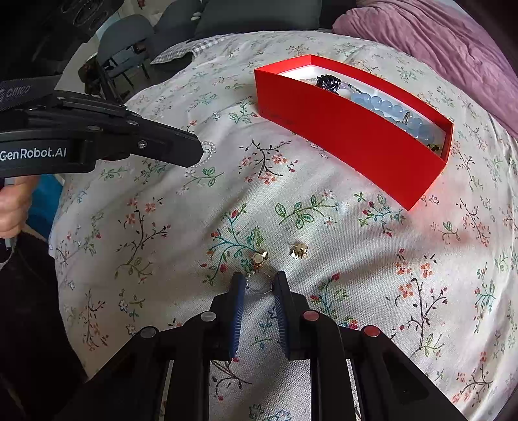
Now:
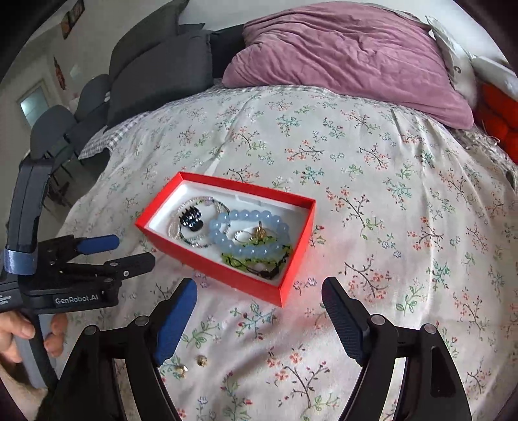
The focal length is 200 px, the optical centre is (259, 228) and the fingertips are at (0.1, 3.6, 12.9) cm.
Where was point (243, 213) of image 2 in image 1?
[386, 104]
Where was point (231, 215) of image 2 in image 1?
[373, 100]
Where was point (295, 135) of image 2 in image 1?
[413, 85]
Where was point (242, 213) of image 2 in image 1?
[385, 104]
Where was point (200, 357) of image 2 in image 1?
[298, 244]
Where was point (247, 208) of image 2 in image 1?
[390, 101]
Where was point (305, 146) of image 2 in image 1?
[422, 97]
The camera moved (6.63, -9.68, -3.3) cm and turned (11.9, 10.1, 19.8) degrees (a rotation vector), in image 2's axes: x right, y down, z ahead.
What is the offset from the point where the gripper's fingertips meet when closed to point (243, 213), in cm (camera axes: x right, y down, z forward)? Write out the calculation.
Match in image 1: (386, 104)
Lens distortion: too large to triangulate
Depth by eye ≈ 20.0 cm
Right of the camera = (x - centre x) · depth / focal length = (243 - 259) · 20.0 / 200 = -1.6 cm
Down from the camera = (y - centre y) · depth / focal length = (213 - 228) · 20.0 / 200 = -1.5 cm
Offset = (right, down, depth) - fingertips = (-1.6, -1.5, 20.0) - (0.1, 3.6, 12.9) = (-1.7, -5.1, 7.1) cm
Between the fingers? no
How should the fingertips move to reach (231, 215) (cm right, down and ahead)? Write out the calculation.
Match in image 1: (373, 100)
Lens distortion: too large to triangulate
Depth by eye ≈ 20.2 cm
Right of the camera = (x - centre x) · depth / focal length = (231 - 259) · 20.2 / 200 = -2.8 cm
Down from the camera = (y - centre y) · depth / focal length = (215 - 228) · 20.2 / 200 = -1.3 cm
Offset = (right, down, depth) - fingertips = (-2.8, -1.3, 20.2) - (0.1, 3.6, 12.9) = (-2.9, -4.9, 7.3) cm
Between the fingers? no
